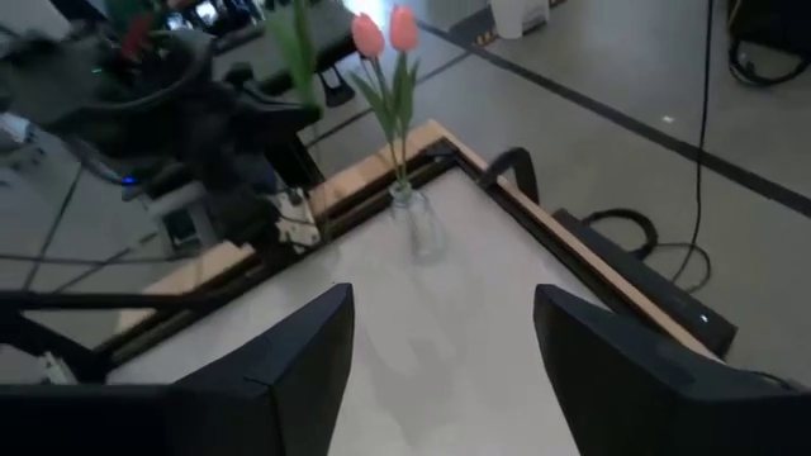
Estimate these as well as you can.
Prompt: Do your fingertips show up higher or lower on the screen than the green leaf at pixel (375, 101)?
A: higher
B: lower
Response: B

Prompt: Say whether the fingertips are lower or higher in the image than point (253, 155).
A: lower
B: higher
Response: A

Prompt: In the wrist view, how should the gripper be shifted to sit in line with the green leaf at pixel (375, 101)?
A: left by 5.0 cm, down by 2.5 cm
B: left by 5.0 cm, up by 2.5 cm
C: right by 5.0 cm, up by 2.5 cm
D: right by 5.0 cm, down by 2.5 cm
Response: B

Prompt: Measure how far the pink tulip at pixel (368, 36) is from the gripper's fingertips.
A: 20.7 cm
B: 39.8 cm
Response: B

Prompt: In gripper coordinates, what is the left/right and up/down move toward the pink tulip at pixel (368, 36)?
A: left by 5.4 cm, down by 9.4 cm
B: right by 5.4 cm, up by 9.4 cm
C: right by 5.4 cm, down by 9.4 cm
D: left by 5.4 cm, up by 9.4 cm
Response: D

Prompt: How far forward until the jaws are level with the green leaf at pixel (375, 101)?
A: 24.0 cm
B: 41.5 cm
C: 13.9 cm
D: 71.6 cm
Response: B

